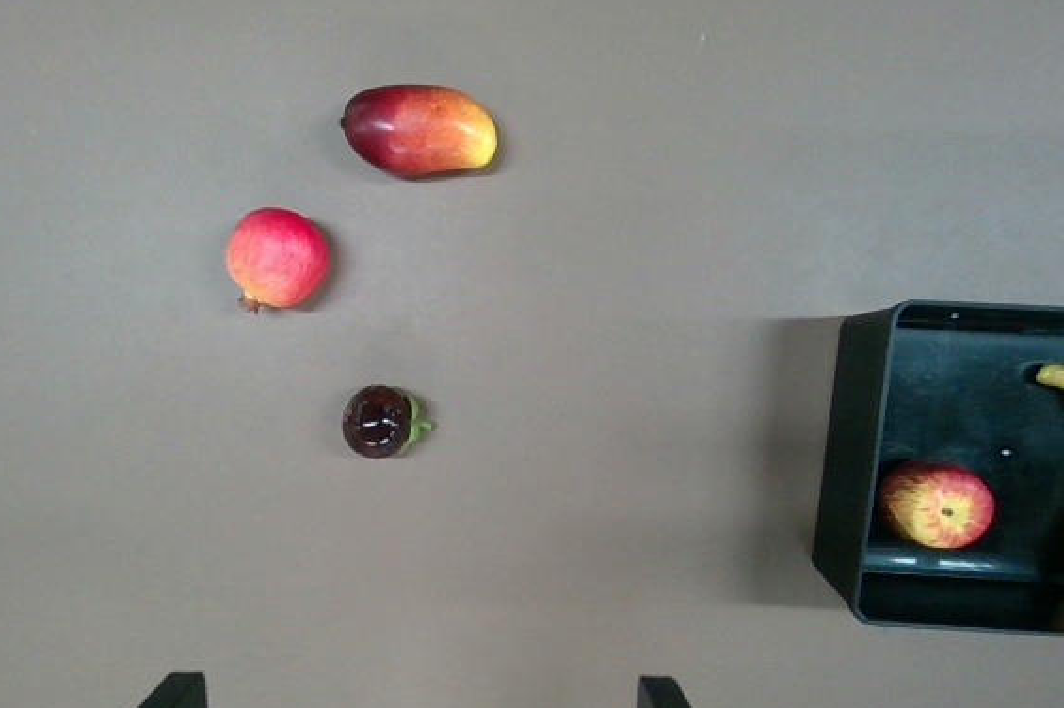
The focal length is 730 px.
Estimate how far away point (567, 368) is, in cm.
63.0
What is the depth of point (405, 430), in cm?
60.4
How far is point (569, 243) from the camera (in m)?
0.613
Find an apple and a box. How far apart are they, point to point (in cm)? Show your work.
Apple: pixel (936, 505), depth ≈ 56.4 cm
Box: pixel (855, 452), depth ≈ 56.0 cm
Gap across the image ≈ 7.7 cm
Depth gap = 56.4 − 56.0 = 0.4 cm
Straight-line distance = √(gap across the image² + depth gap²) = √(7.7² + 0.4²) = 7.7 cm
